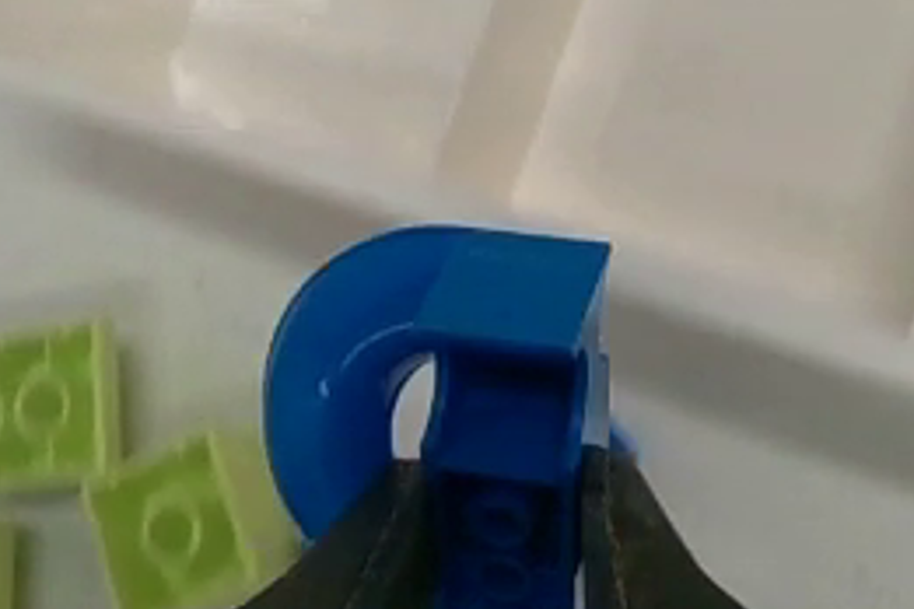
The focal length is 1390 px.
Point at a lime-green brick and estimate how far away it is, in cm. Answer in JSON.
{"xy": [12, 411], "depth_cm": 28.5}
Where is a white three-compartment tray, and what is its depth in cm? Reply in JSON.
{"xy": [814, 1], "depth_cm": 26.0}
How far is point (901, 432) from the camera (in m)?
0.248
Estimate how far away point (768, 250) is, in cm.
25.6
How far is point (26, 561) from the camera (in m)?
0.302
